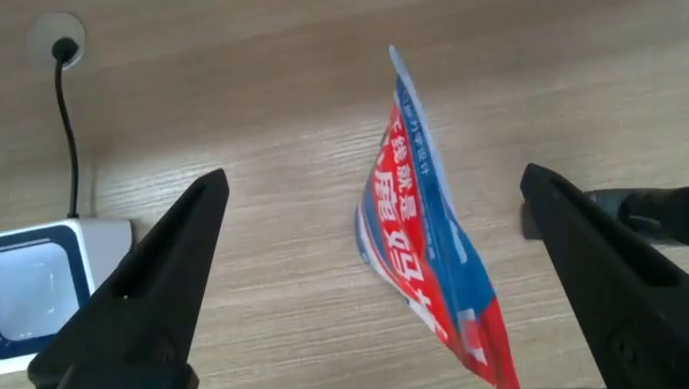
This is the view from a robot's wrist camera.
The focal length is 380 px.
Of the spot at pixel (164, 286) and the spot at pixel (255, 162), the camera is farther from the spot at pixel (255, 162).
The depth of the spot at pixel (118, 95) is 35.6 cm.
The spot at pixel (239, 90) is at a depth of 35.5 cm.
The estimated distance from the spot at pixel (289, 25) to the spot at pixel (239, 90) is 7.9 cm.
